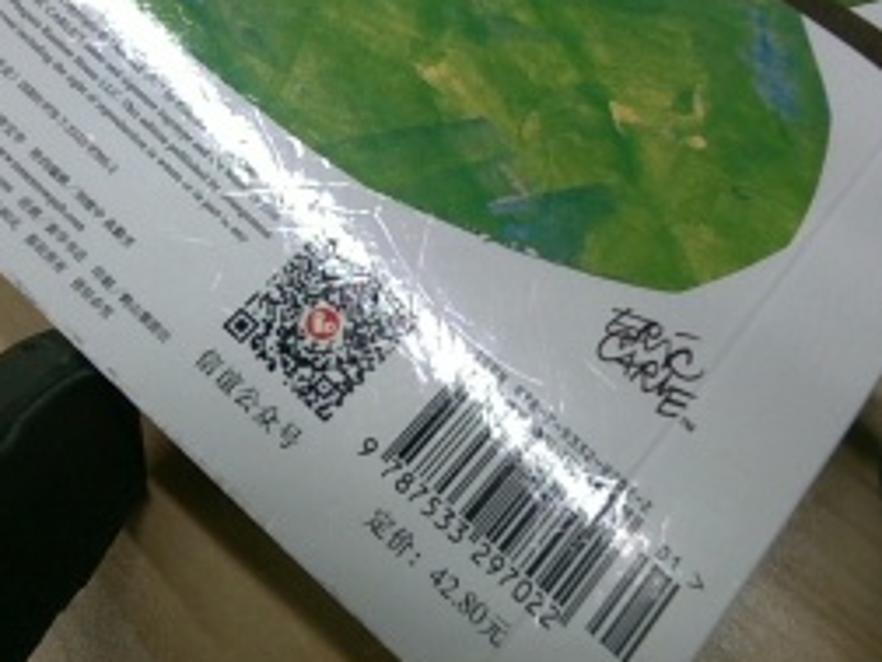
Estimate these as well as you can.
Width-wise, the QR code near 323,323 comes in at 1.4 centimeters.
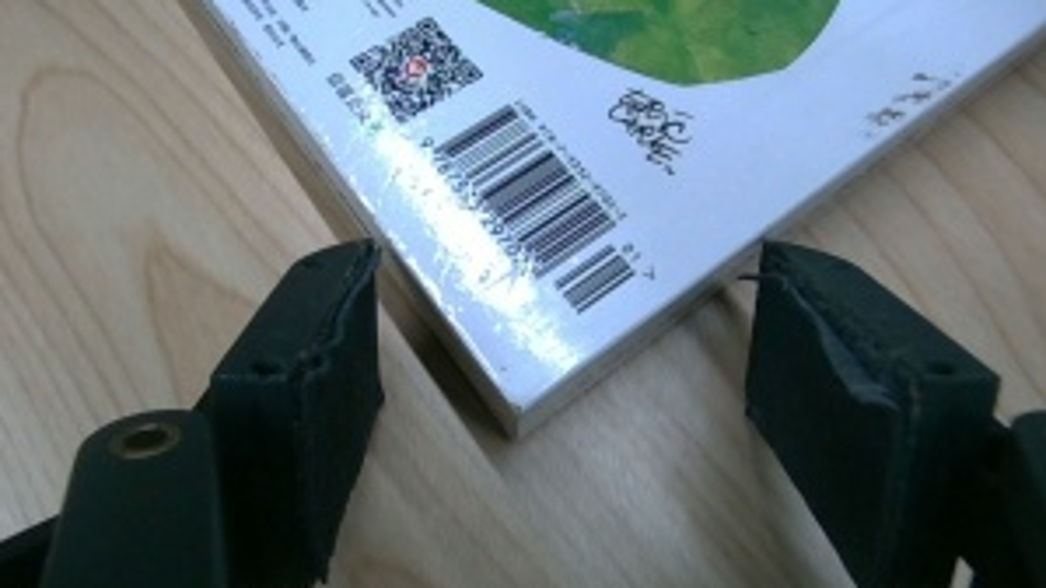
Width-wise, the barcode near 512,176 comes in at 1.1 centimeters.
